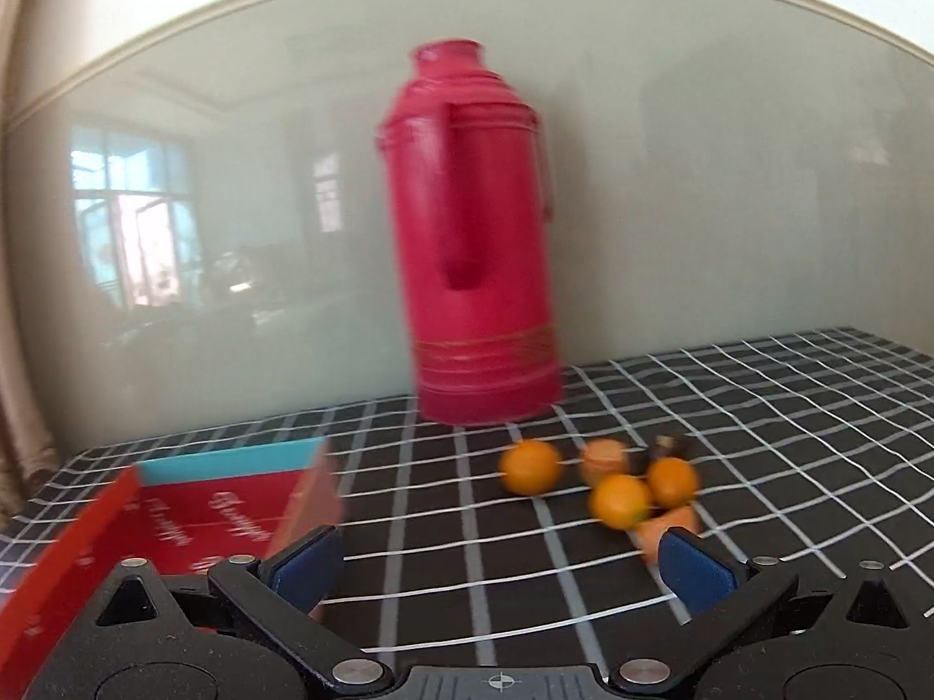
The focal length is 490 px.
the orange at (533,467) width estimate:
4.0 centimeters.
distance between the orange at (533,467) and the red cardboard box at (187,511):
25.2 centimeters.
